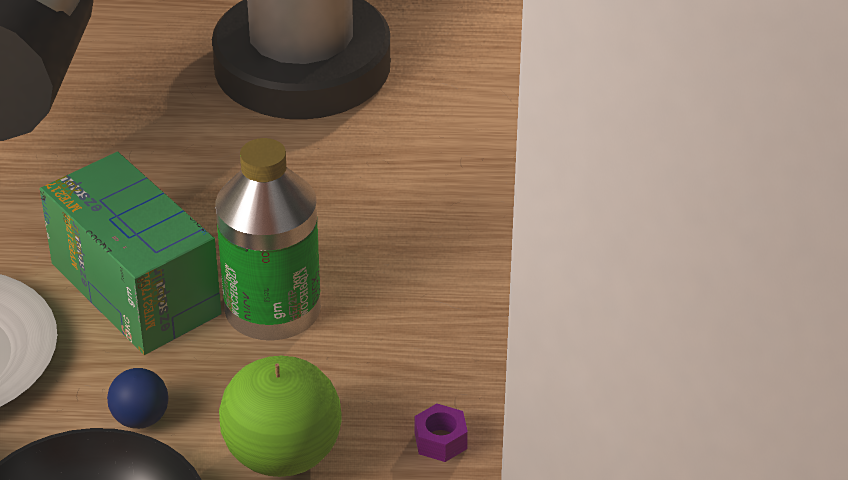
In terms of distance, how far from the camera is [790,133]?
695 mm

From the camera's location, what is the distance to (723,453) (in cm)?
81.8

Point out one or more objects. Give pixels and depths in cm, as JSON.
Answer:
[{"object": "nut", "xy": [441, 443], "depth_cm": 127.3}, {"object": "box", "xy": [132, 252], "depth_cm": 132.6}]

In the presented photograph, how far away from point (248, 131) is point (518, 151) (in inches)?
25.22

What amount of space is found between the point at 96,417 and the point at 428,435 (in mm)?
223

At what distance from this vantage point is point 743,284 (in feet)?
2.492

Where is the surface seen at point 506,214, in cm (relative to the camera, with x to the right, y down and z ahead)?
(6.1, -1.9, 146.8)

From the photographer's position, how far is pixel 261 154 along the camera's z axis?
4.258 ft

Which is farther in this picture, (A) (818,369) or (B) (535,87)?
(B) (535,87)

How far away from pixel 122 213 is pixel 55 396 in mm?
133

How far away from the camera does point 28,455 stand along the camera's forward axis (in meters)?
1.247

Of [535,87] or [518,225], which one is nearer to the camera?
[535,87]

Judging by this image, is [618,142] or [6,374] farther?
[6,374]

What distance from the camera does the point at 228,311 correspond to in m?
1.372

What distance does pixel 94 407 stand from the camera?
4.328 feet

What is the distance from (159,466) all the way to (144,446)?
16 mm

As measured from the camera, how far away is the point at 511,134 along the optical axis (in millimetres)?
1539

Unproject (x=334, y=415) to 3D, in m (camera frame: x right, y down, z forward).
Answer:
(-0.056, 0.111, 1.249)
